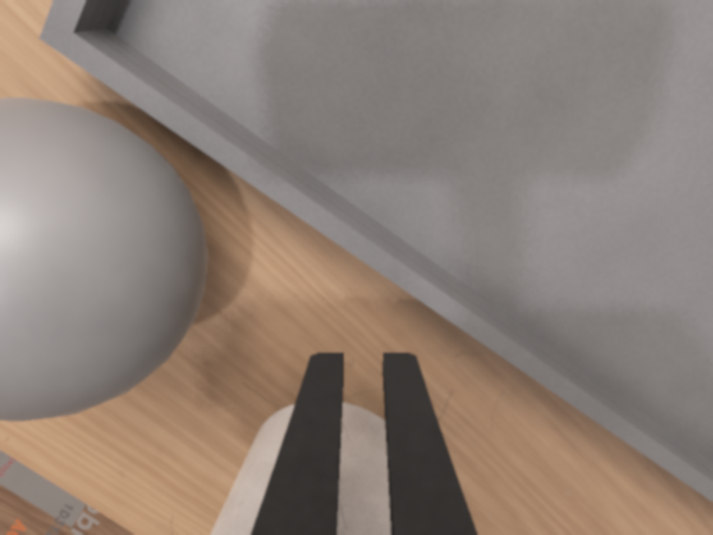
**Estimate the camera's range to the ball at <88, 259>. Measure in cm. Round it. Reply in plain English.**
The camera is 7 cm from the ball at <88, 259>.

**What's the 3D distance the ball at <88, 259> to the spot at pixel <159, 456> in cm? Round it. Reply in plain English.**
Approximately 11 cm.

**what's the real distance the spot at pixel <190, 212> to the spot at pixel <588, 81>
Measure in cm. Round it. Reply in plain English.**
Around 8 cm, point to point.

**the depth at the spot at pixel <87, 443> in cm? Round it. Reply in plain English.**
Maybe 16 cm.

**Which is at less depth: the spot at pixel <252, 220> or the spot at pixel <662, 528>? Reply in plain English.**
The spot at pixel <252, 220> is closer.

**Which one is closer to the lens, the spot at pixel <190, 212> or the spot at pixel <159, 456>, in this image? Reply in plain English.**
It looks like the spot at pixel <190, 212> is nearer.

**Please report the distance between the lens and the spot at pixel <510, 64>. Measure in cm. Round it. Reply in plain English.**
Depth: 10 cm.

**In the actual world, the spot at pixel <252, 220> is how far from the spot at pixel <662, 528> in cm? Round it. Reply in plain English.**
Around 16 cm, point to point.

